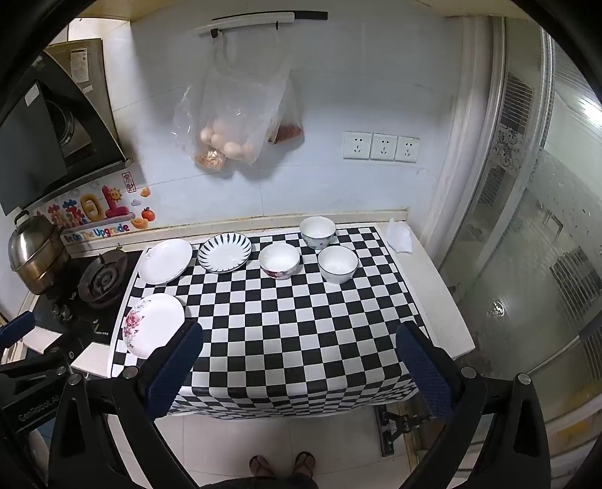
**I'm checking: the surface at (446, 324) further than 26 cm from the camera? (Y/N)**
Y

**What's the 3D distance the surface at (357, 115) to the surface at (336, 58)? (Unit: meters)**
approximately 0.179 m

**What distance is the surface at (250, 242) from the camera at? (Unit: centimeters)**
approximately 74.5 cm

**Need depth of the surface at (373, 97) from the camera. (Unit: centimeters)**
approximately 51.0 cm

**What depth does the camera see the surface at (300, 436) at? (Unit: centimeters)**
approximately 89.5 cm

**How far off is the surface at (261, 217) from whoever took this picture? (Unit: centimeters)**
approximately 77.7 cm

